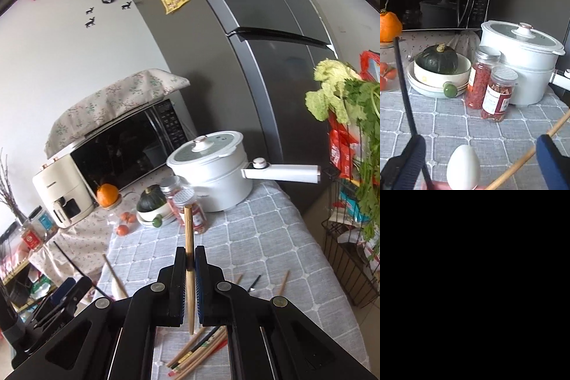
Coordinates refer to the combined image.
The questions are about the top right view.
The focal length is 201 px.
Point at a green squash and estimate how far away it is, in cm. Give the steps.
Pixel: (439, 68)
Opposite edges: (415, 59), (457, 59)
Size in the image = 457 - 415 = 42 px
Real size ≈ 10.7 cm
Depth = focal length × real size / size in the image = 201 × 10.7 / 42 = 51.2 cm
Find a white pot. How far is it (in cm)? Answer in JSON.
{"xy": [521, 64], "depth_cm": 45.5}
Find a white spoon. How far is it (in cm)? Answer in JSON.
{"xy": [463, 175], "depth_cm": 17.8}
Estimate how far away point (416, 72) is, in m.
0.47
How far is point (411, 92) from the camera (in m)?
0.49
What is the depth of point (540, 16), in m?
0.72
